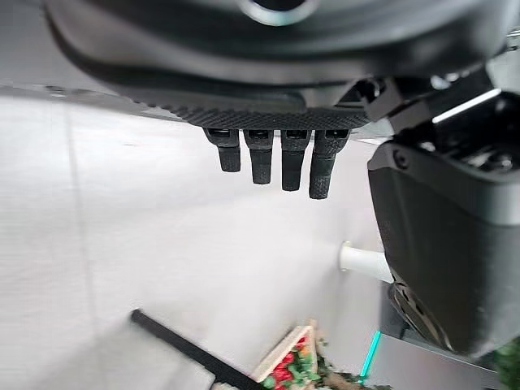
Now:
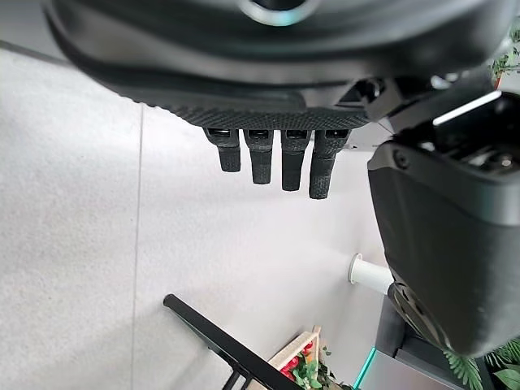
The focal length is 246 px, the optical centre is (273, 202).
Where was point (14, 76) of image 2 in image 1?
out of view
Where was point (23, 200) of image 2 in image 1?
out of view
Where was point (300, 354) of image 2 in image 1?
[294, 349]
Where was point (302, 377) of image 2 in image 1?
[300, 371]
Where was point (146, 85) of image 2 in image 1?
on the gripper
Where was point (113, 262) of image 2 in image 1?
[63, 286]
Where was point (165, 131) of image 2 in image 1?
[101, 143]
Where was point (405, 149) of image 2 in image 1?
on the gripper
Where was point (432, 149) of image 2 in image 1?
on the gripper
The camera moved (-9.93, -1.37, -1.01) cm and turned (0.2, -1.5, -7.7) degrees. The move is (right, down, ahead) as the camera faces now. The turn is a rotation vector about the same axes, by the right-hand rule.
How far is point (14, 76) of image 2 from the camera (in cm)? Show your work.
Match in image 1: out of view, so can't triangulate
Depth ≈ 36.8 cm
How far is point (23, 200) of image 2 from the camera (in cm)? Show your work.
Match in image 1: out of view, so can't triangulate
Depth ≈ 40.4 cm
